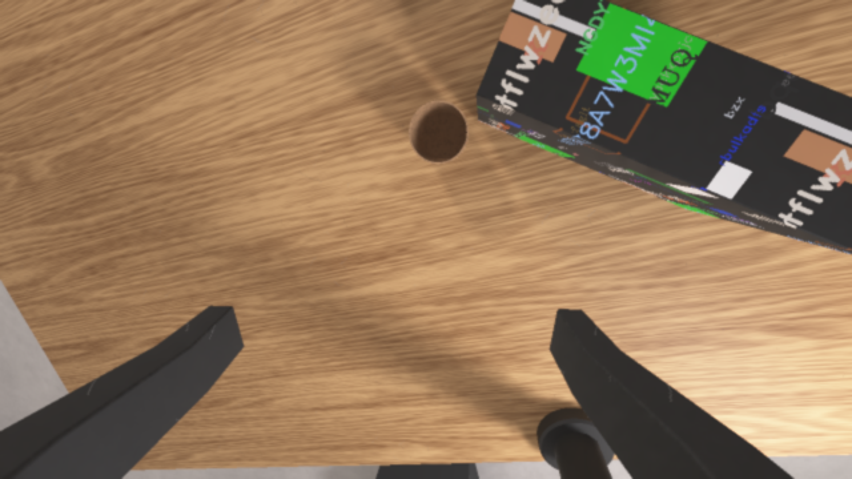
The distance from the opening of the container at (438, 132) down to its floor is 5 centimeters.
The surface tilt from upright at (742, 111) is 90°.
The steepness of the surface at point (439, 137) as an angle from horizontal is 0°.
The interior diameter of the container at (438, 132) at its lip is 5 centimeters.
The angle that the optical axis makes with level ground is 71°.
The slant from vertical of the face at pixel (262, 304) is 90°.
